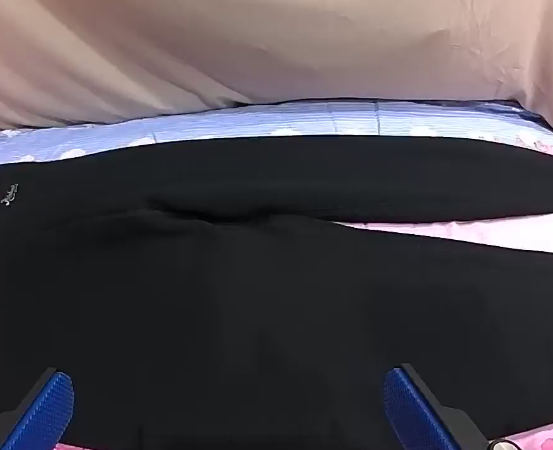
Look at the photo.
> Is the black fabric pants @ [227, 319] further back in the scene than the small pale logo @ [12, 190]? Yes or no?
no
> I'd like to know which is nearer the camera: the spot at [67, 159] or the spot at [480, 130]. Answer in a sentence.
The nearer to the camera, of the spot at [67, 159] and the spot at [480, 130], is the spot at [67, 159].
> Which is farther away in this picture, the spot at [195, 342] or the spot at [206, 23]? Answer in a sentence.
Of the spot at [195, 342] and the spot at [206, 23], the more distant from the viewpoint is the spot at [206, 23].
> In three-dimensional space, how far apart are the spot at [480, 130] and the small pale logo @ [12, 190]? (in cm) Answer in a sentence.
The real-world distance between the spot at [480, 130] and the small pale logo @ [12, 190] is approximately 64.9 centimeters.
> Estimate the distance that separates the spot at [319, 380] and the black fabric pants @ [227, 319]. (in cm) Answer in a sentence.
The distance of the spot at [319, 380] from the black fabric pants @ [227, 319] is about 7.4 centimeters.
